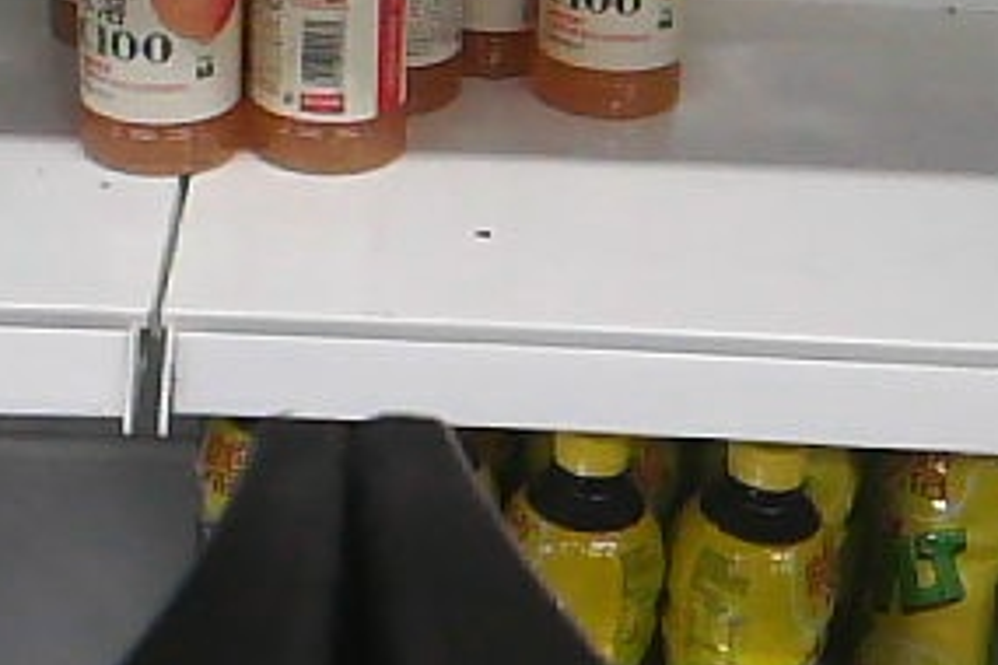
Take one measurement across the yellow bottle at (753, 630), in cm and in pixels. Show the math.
Actual size ≈ 6.0 cm
Endpoints: (666, 625), (820, 634)
Size in pixels = √((820 − 666)² + (634 − 625)²) = 154 px
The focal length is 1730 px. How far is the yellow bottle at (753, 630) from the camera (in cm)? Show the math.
Depth = focal length × actual size / size in pixels = 1730 × 6.0 / 154 = 67.4 cm
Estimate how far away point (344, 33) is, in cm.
65.1
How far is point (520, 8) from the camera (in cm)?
75.9
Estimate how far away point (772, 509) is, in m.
0.683
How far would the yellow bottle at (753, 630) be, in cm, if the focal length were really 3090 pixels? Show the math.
Depth = focal length × actual size / size in pixels = 3090 × 6.0 / 154 = 120.4 cm
